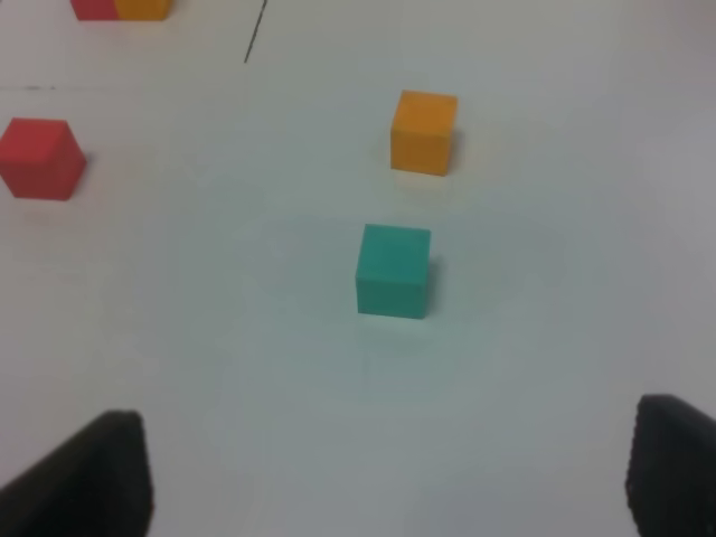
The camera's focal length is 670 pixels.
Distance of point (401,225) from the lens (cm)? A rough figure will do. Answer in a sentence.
That's 45 cm.
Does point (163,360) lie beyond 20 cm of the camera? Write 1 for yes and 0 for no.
1
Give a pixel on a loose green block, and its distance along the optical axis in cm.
(393,272), 39 cm
